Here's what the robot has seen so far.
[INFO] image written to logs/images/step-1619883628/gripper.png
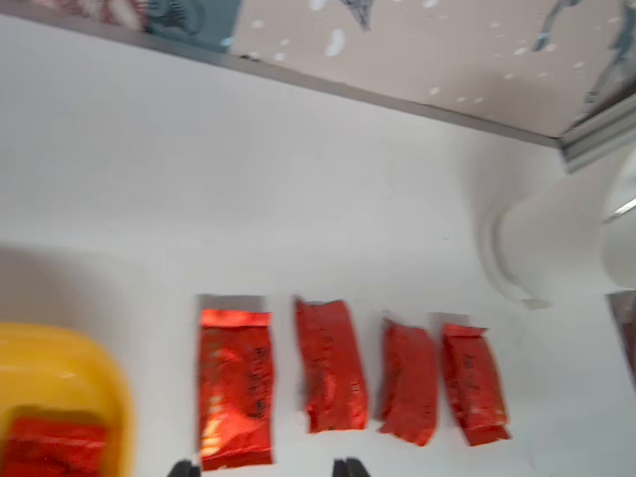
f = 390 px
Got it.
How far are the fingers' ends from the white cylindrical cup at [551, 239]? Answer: About 39.8 cm.
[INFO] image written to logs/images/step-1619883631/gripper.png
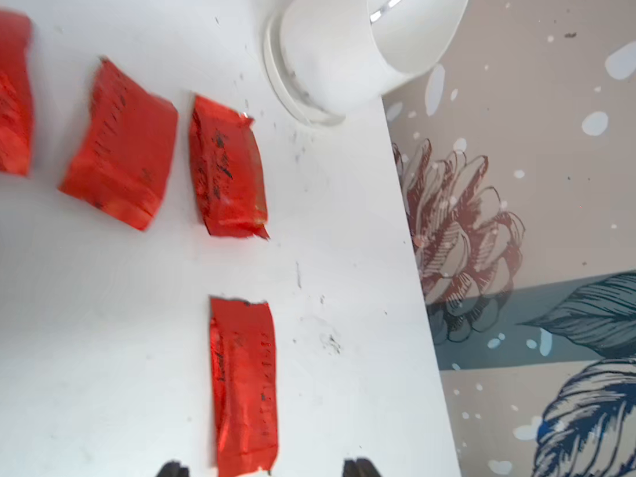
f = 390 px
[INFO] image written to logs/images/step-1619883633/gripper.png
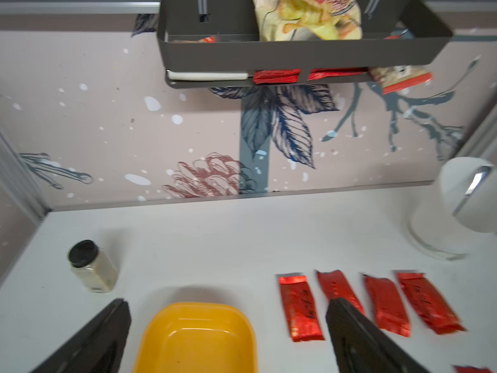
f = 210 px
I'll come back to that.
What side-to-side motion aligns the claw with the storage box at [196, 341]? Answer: Left by 5.5 cm.
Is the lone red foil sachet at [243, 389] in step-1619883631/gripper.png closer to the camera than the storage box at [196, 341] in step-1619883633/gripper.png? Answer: Yep.
